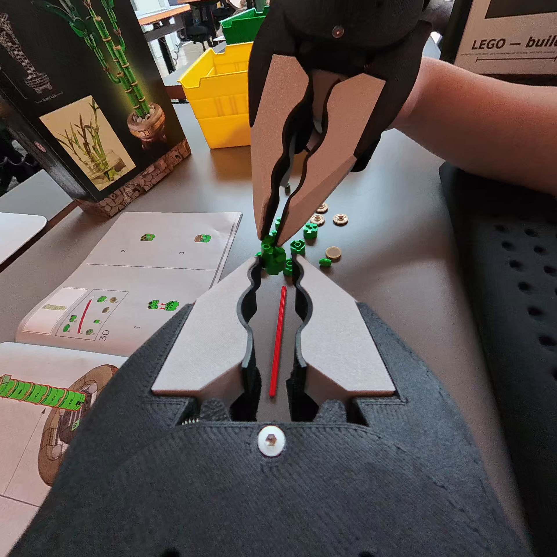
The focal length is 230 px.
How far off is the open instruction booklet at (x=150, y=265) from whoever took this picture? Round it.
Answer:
0.26 m.
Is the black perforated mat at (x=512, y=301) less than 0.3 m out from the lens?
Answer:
Yes.
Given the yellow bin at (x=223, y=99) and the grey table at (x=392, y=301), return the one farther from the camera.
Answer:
The yellow bin.
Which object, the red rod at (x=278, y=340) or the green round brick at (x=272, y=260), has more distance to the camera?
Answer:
The red rod.
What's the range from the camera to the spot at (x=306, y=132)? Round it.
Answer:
0.17 m.
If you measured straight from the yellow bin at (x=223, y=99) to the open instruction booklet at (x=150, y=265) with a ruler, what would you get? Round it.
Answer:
0.28 m.
